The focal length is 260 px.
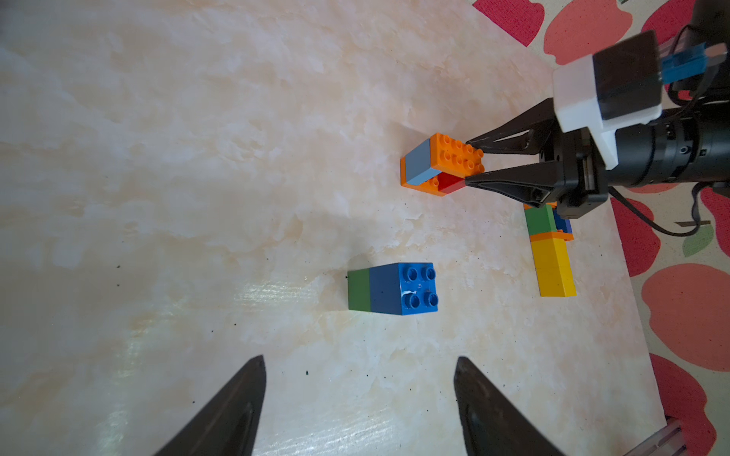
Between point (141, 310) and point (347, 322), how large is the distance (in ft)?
0.47

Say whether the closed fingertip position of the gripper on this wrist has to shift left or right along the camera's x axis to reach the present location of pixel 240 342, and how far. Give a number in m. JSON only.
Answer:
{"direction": "left", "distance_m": 0.085}

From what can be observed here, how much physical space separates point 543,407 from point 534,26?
67.1 cm

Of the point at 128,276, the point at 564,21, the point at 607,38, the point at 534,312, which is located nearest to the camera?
the point at 128,276

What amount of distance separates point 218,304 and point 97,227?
0.277 feet

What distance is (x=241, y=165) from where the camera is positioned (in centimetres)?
20.9

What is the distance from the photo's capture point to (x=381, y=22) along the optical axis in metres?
0.33

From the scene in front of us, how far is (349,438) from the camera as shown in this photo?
0.668 ft

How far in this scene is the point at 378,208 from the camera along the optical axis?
0.874 feet

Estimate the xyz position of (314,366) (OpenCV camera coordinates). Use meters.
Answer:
(-0.036, 0.107, 0.203)

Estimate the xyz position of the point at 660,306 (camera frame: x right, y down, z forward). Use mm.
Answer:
(655, 171, 556)

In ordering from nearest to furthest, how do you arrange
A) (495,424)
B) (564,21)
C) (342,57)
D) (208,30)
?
(495,424)
(208,30)
(342,57)
(564,21)

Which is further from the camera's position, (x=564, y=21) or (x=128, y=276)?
(x=564, y=21)

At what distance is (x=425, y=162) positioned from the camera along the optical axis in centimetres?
25.7

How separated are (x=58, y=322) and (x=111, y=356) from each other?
0.03m

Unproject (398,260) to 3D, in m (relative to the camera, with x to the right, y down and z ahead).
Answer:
(0.040, 0.036, 0.265)

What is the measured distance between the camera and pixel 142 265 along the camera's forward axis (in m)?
0.17

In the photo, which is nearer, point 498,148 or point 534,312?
point 498,148

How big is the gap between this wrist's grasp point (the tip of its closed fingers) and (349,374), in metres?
0.14

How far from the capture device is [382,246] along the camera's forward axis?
0.849 ft

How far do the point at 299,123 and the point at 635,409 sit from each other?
2.257ft

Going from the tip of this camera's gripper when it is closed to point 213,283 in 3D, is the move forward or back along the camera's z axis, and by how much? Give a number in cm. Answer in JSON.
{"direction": "forward", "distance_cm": 8.7}

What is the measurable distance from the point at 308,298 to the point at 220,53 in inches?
8.31

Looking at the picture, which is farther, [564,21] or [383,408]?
[564,21]

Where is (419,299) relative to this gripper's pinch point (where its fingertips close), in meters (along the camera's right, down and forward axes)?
(0.039, -0.004, 0.071)

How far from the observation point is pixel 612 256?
534 millimetres

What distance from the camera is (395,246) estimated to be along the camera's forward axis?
26.6 centimetres
